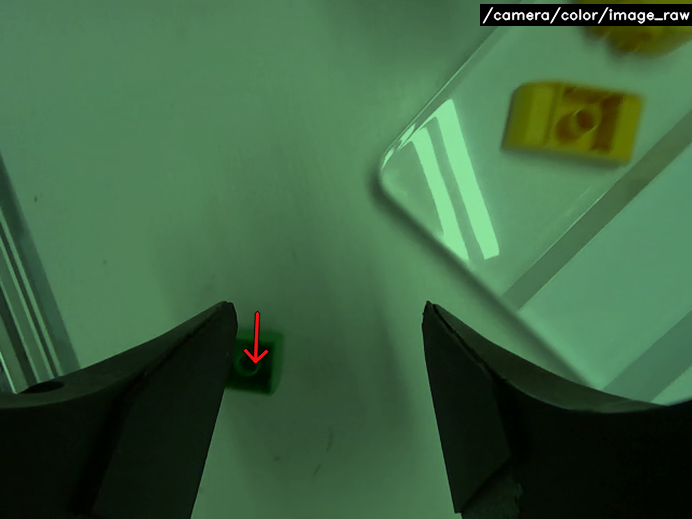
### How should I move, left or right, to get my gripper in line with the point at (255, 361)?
left

